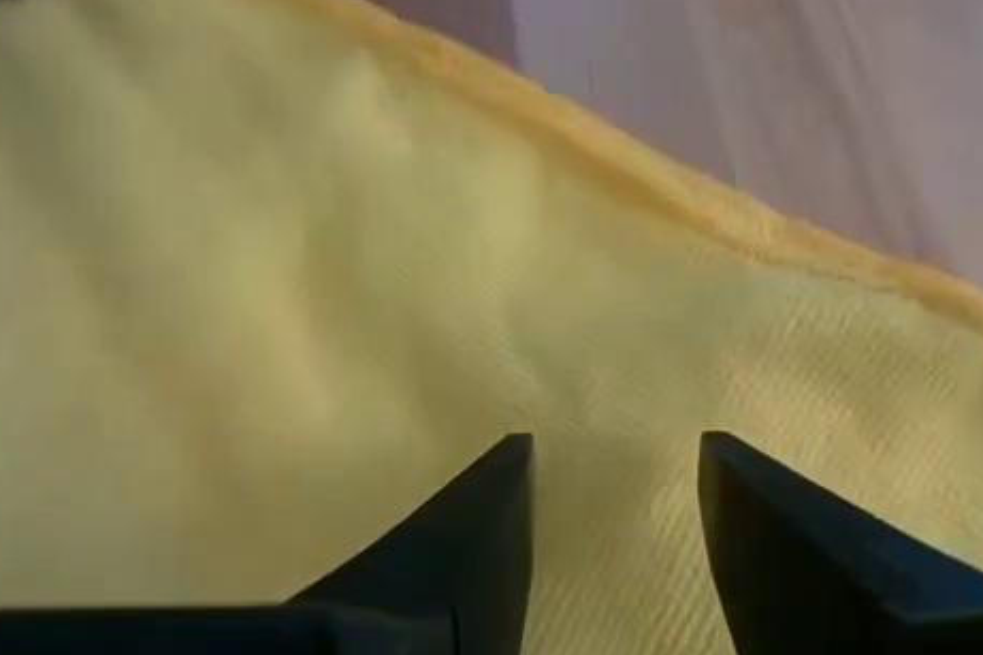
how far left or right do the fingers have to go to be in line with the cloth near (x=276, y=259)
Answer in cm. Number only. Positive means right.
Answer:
-6.8
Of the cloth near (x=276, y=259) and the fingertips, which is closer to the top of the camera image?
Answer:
the cloth near (x=276, y=259)
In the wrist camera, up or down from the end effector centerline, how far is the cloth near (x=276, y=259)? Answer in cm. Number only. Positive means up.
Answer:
2.3
